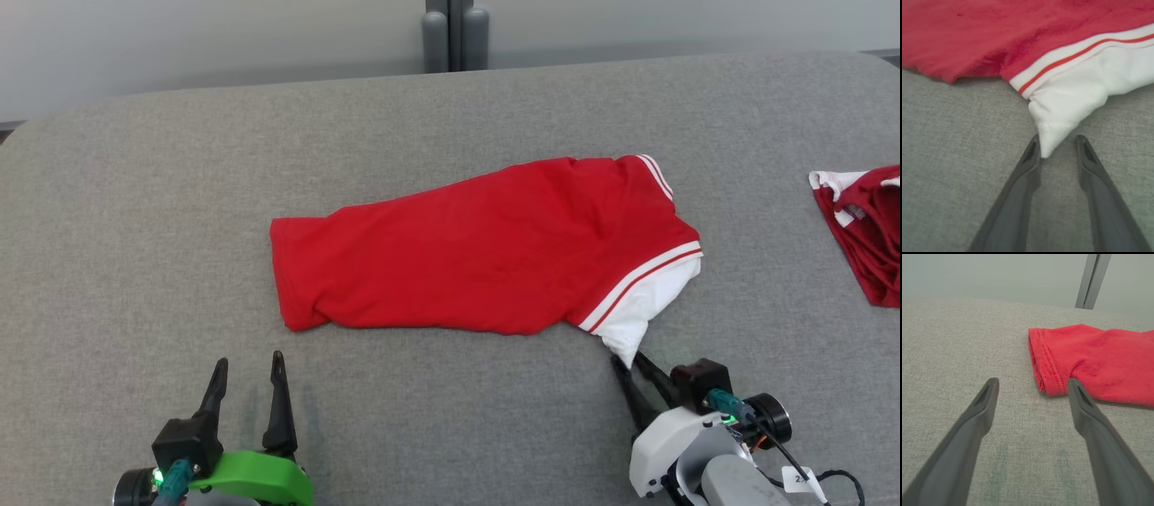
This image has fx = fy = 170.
Operator: farther from camera: the white sleeve at [1109, 80] or the spot at [956, 128]?
Robot: The spot at [956, 128] is further.
Operator: Need the farther of the spot at [1153, 14] and the spot at [907, 89] from the camera.
Robot: The spot at [907, 89] sits farther back.
Operator: Camera distance of the spot at [991, 39]? (in cm)
Robot: It's about 13.1 cm away.
Operator: From where this photo was taken, how far away is the spot at [1004, 95]? (in cm)
Robot: Looks like 12.4 cm.
